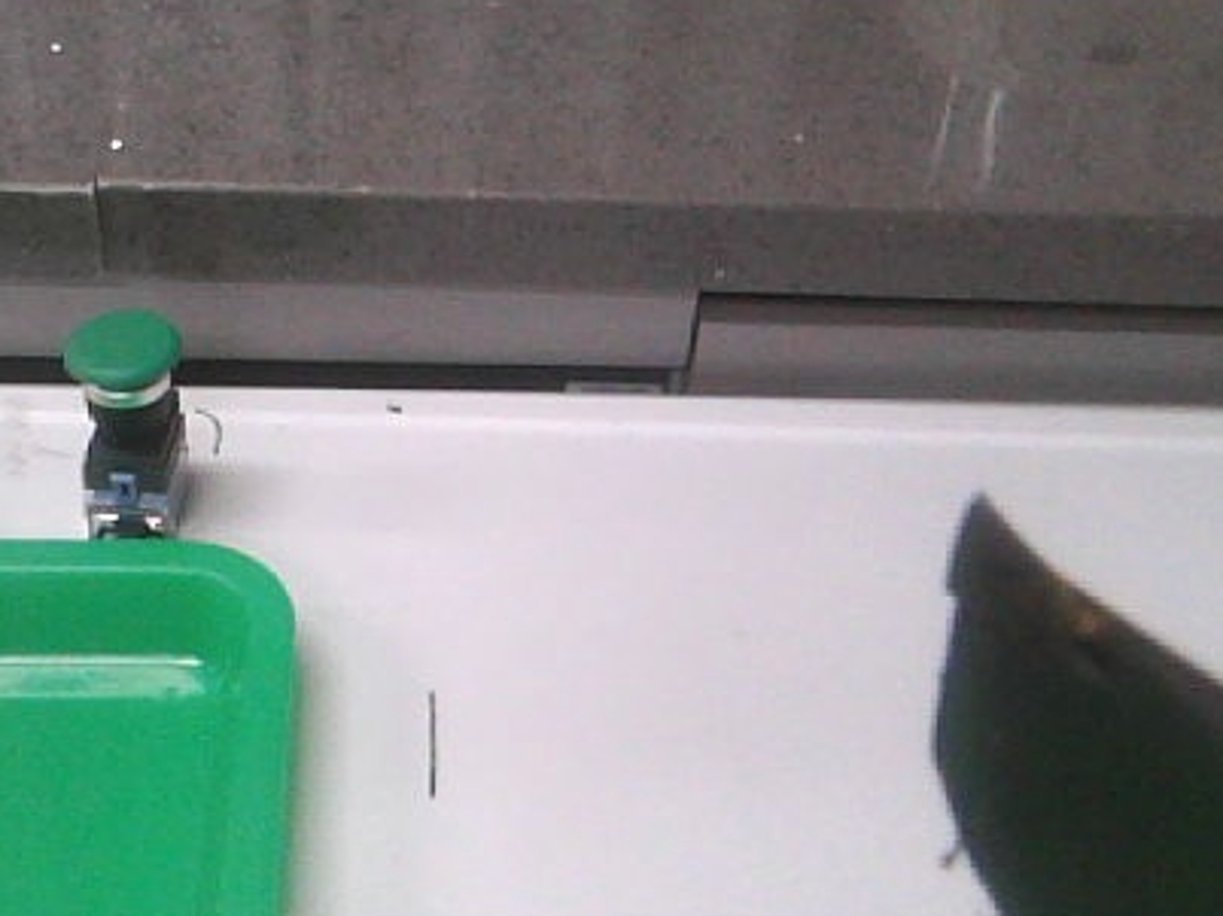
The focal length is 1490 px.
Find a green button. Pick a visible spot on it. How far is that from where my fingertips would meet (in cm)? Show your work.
Where the fingertips would meet: at (440, 680), depth ~ 11.7 cm
Green button: at (123, 348), depth ~ 49.0 cm
Ahead = object depth - fingertip depth = 49.0 - 11.7 = 37.3 cm
Right of the fingertips ~ -9.4 cm
Down from the fingertips ~ -0.6 cm
Straight-line distance = sqrt(ahead**2 + right**2 + down**2) = sqrt(37.3**2 + (-9.4)**2 + (-0.6)**2) = 38.5 cm
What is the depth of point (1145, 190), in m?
0.552
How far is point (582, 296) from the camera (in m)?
0.573
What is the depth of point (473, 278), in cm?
55.7
